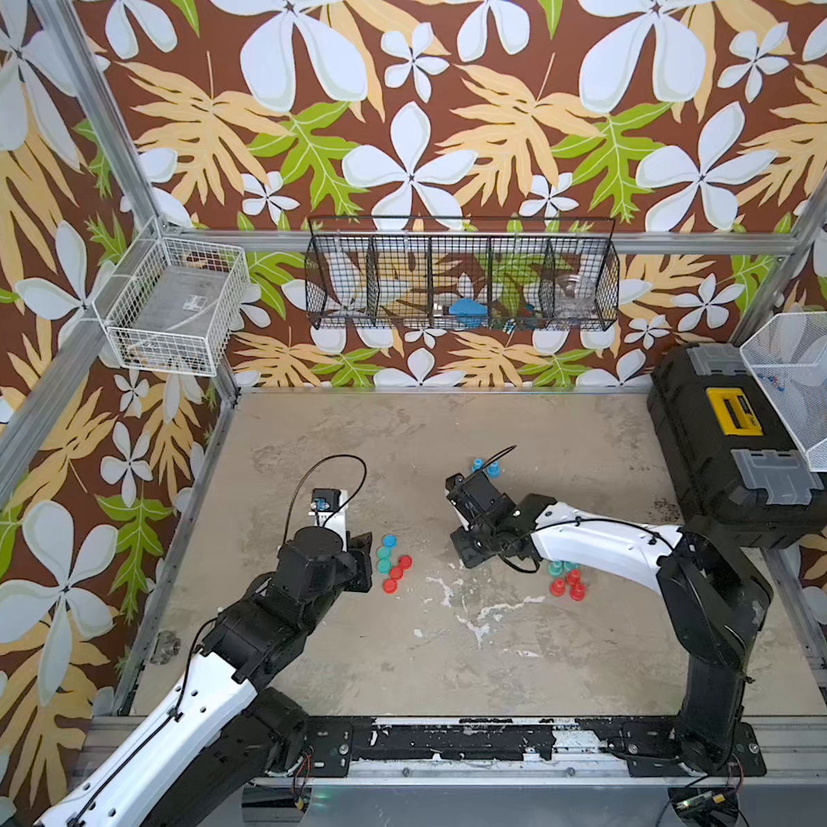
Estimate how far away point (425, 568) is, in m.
0.947
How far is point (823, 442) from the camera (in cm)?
71.3
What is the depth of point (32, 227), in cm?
66.1
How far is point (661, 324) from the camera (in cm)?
112.4
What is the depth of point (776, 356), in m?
1.045
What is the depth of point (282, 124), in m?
0.808
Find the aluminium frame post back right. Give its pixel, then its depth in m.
(762, 289), 1.043 m
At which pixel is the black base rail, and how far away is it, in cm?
(648, 746), 76.0 cm
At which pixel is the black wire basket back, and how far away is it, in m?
(432, 273), 0.986 m
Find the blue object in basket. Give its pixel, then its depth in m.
(468, 312), 0.959 m
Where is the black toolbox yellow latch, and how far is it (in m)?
(728, 464), 0.882 m
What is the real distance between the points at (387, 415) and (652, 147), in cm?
73.3
